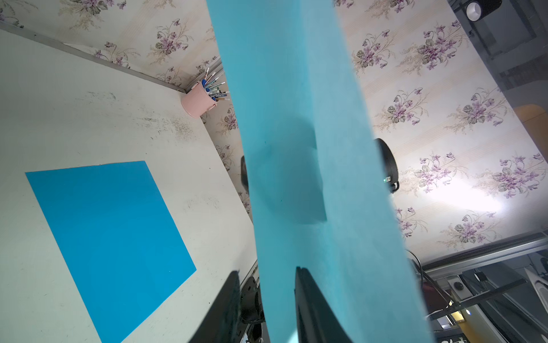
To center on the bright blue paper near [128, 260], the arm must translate left.
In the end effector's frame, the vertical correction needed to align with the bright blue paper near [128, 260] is 231 millimetres down.
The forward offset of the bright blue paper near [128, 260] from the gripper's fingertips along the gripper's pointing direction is 198 millimetres.
